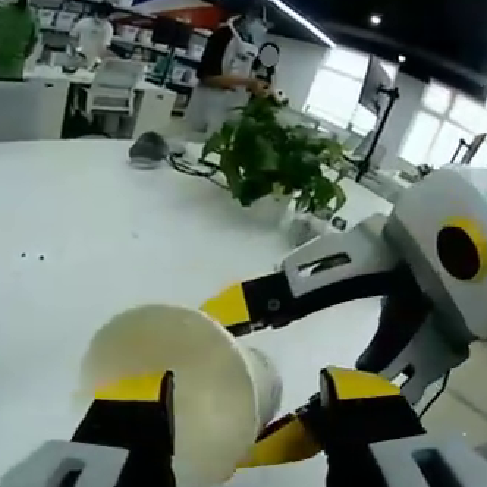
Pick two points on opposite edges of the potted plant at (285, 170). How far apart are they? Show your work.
Actual span: about 38.7 cm
Endpoints: (223, 125), (338, 209)
Span in pixels = sqrt((338 - 223)^2 + (209 - 125)^2) = 142 px
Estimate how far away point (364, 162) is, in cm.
215.4
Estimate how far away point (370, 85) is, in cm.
185.8
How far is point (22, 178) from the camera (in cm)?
62.4
